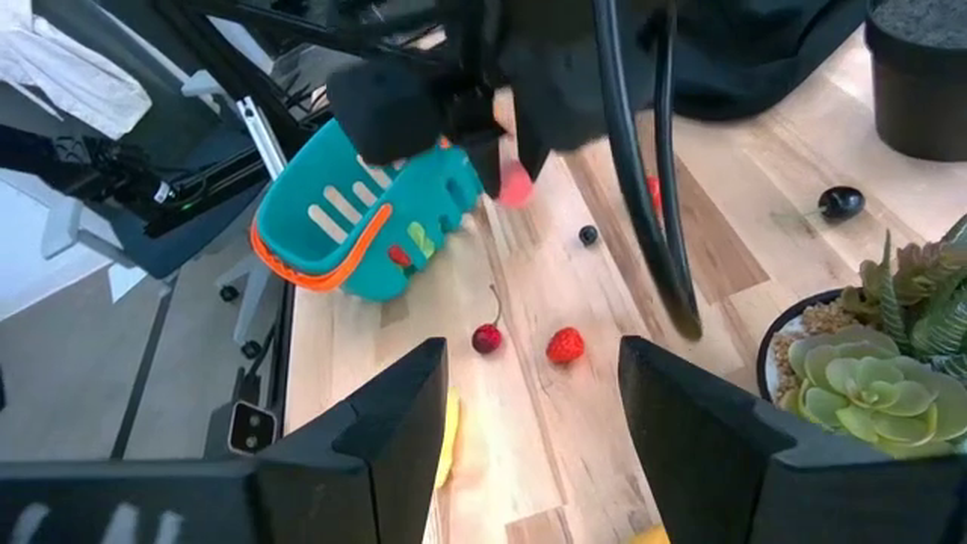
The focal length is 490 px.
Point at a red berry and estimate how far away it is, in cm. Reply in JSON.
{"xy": [565, 346], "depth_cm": 34.3}
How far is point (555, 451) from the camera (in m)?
0.321
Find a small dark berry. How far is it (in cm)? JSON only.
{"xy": [590, 233], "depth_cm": 40.5}
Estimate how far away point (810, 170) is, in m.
0.363
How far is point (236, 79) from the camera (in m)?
0.599
